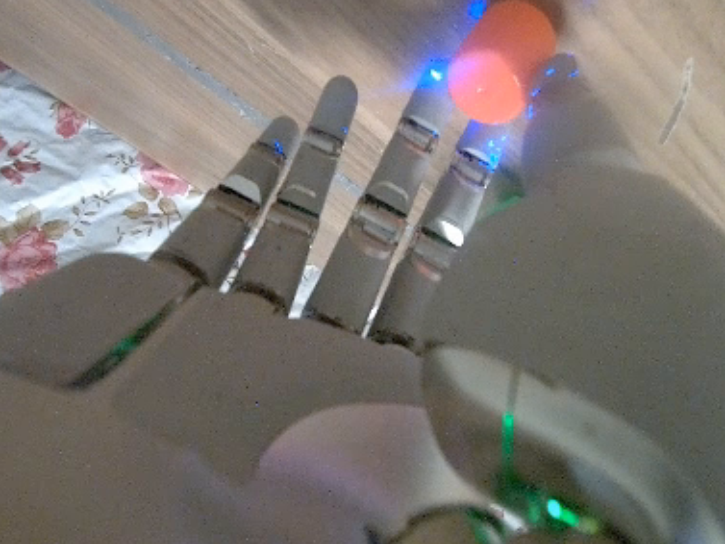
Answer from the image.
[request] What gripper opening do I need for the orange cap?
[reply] approx. 2.2 cm
